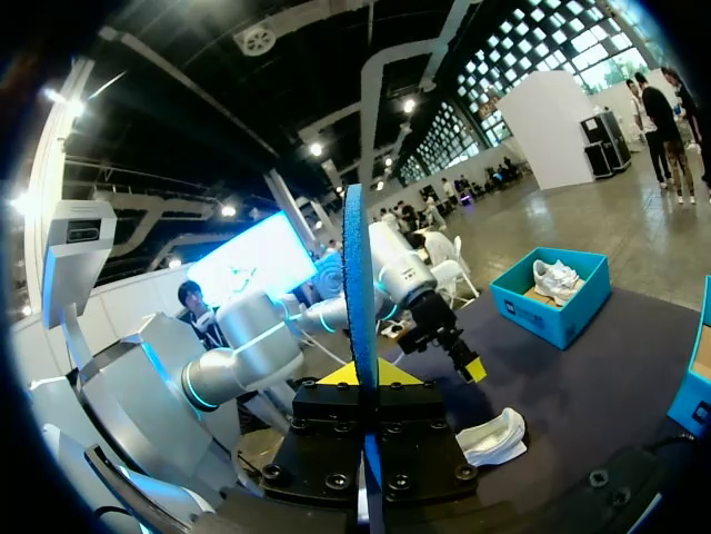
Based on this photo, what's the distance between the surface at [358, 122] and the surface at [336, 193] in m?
2.31
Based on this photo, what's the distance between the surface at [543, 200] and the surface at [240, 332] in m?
5.52
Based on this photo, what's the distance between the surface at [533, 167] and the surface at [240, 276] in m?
6.49
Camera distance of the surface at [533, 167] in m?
4.45
